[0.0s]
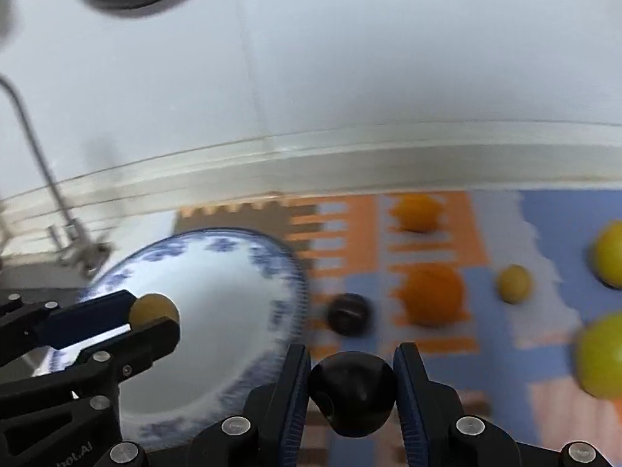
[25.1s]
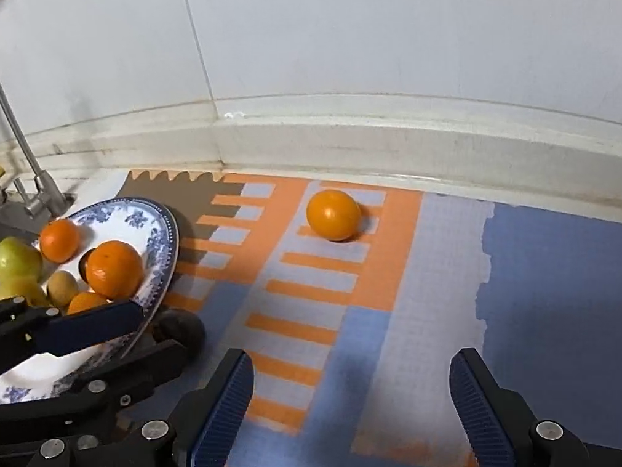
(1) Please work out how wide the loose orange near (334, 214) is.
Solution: roughly 3.7 cm
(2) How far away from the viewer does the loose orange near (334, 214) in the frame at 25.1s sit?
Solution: roughly 22.8 cm
